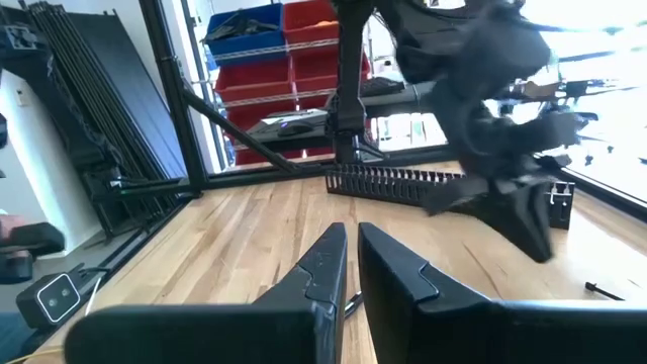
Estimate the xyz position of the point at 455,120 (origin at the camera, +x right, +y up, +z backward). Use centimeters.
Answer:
(13.3, 6.4, -33.1)

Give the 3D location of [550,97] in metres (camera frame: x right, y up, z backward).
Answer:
(1.300, 0.494, -1.862)

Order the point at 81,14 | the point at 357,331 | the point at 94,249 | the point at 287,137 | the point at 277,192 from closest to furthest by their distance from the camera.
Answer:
the point at 357,331 < the point at 277,192 < the point at 287,137 < the point at 81,14 < the point at 94,249

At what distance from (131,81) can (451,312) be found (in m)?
3.276

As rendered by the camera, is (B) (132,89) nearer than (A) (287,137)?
No

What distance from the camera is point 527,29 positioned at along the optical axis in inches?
10.91

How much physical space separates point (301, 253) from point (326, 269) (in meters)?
0.398

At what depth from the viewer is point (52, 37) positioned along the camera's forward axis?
239.4cm

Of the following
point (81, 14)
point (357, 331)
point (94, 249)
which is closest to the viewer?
point (357, 331)

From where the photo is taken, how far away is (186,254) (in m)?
0.506

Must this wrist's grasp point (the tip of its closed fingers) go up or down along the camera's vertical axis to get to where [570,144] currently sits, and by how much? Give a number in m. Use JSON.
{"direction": "up", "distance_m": 0.052}

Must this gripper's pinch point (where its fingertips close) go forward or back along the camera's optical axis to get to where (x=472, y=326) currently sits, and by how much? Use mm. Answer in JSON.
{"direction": "back", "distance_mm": 68}

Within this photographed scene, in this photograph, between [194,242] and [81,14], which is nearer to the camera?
[194,242]

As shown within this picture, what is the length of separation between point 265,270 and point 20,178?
2942 mm

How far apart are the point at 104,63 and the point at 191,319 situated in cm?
316.0

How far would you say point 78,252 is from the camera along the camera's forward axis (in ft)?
8.634

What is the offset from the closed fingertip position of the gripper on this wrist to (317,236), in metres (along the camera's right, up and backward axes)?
(-0.019, -0.061, -0.392)

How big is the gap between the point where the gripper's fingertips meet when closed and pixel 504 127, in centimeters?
26.7

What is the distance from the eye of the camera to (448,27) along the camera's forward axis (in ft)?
1.197

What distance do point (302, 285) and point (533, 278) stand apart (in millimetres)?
371

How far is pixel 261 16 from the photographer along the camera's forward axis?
1668 millimetres

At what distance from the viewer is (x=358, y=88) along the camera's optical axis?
0.660 metres

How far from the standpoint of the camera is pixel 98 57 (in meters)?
2.479

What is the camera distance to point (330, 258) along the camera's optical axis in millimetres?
77

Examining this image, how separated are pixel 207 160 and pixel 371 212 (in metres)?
0.449

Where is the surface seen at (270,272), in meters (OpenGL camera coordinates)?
(-0.069, -0.115, -0.425)
